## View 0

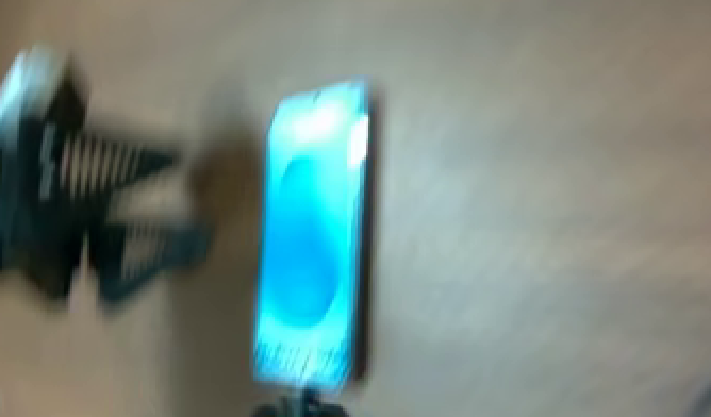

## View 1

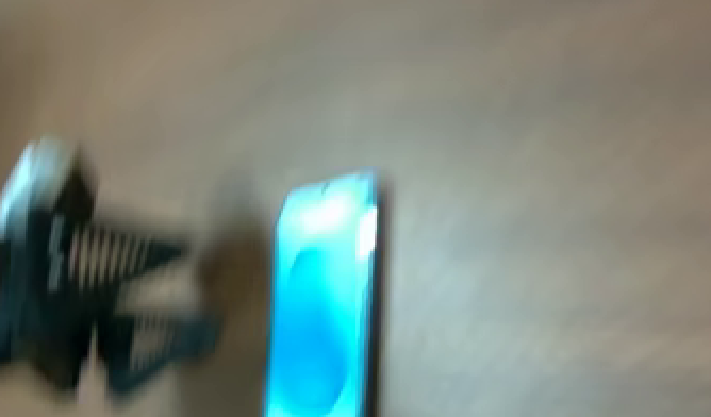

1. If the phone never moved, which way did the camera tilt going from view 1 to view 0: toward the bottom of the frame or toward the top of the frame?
Toward the bottom of the frame.
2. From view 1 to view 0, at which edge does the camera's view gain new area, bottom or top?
Bottom.
